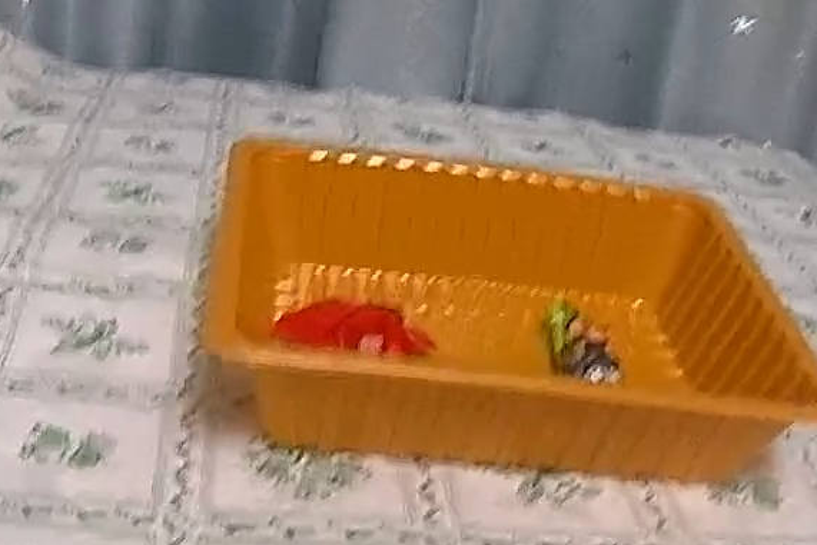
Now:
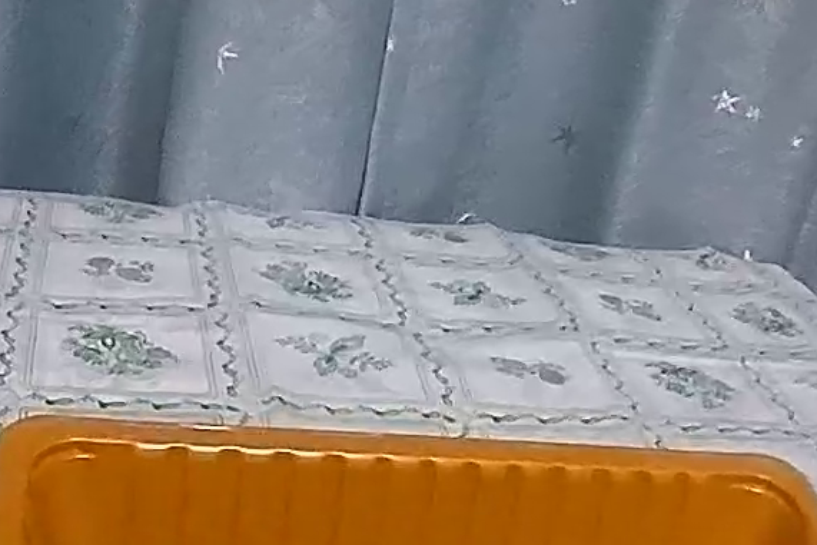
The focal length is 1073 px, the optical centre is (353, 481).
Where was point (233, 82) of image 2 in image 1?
[372, 4]
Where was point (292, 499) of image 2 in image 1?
[396, 191]
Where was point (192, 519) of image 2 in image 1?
[339, 200]
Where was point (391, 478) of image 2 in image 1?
[452, 181]
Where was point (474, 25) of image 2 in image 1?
out of view
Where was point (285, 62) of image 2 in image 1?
out of view
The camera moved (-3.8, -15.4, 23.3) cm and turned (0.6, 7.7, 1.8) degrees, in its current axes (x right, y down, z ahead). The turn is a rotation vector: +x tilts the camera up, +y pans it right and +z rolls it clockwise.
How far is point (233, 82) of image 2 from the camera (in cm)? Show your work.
In image 1: (372, 4)
Lens distortion: too large to triangulate
Depth by eye ≈ 61.5 cm
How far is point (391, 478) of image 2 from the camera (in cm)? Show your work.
In image 1: (452, 181)
Lens distortion: too large to triangulate
Depth by eye ≈ 32.8 cm
